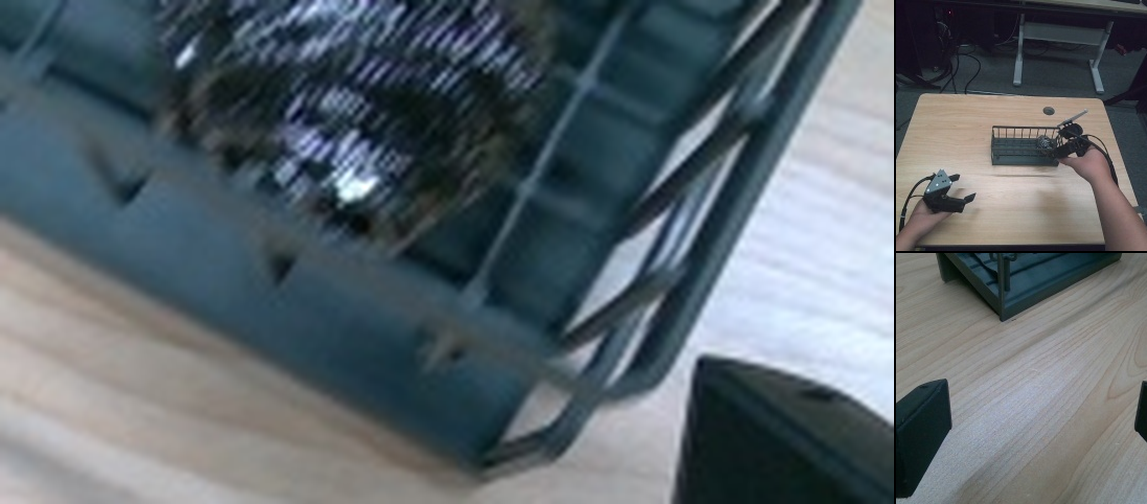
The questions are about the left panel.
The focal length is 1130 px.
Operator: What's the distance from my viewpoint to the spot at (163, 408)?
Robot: 21.2 centimetres
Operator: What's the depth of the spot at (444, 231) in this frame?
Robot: 19.6 centimetres
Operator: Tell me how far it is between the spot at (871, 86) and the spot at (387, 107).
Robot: 12.4 centimetres
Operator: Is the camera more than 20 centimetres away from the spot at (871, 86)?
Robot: yes
